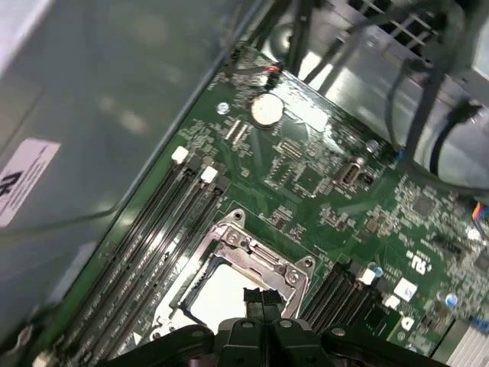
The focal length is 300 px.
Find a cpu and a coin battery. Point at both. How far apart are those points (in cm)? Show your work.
Cpu: at (222, 293), depth ~ 19.0 cm
Coin battery: at (267, 109), depth ~ 19.1 cm
Gap in the image plane ~ 11.9 cm
Depth gap = 19.1 - 19.0 = 0.1 cm
Total distance = sqrt(gap in the image plane**2 + depth gap**2) = sqrt(11.9**2 + 0.1**2) = 11.9 cm
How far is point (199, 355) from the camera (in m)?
0.099
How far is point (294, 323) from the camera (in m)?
0.105
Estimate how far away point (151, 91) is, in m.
0.129
